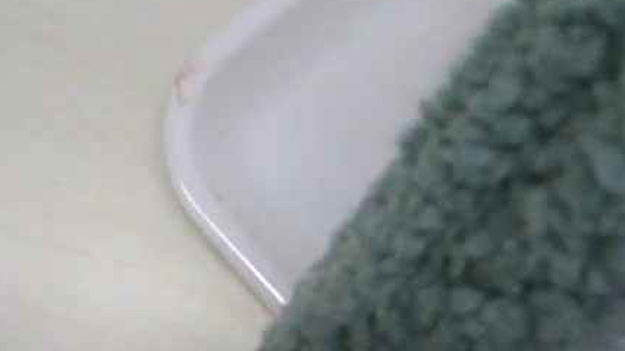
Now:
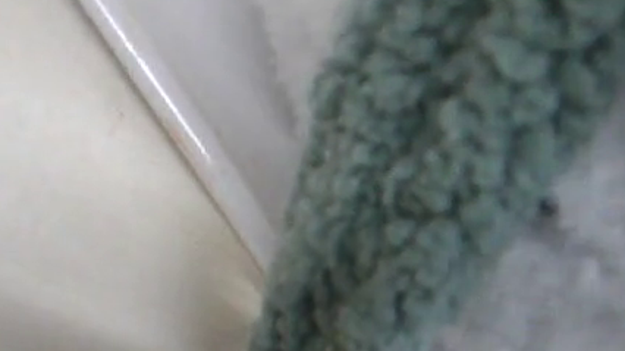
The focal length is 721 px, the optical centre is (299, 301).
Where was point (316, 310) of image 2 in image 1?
moved
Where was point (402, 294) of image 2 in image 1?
moved
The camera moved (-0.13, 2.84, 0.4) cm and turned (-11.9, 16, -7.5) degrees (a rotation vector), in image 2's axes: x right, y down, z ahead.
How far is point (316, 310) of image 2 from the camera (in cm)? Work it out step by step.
Same point in image 1: it moved, so can't triangulate
Depth ≈ 13.1 cm
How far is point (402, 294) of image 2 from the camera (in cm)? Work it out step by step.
Same point in image 1: it moved, so can't triangulate
Depth ≈ 12.7 cm
